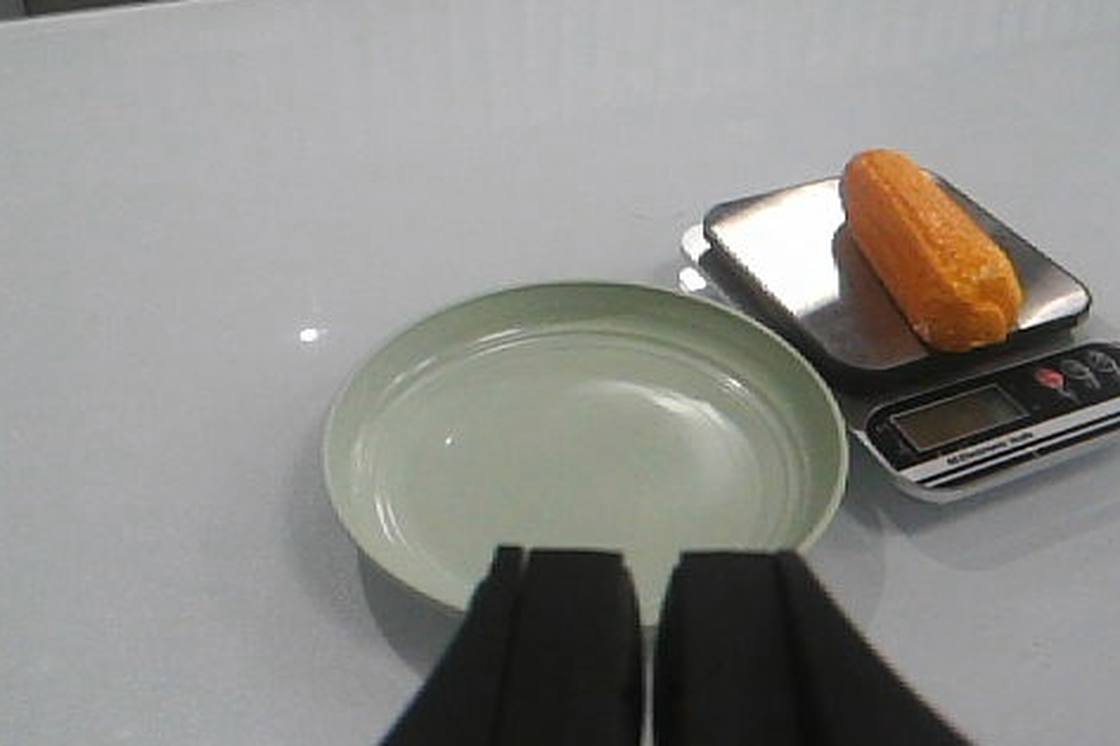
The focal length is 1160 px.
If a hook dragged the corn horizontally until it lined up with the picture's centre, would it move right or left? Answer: Left.
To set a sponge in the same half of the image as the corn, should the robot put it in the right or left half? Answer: Right.
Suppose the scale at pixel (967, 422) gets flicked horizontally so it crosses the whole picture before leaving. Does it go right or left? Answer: Left.
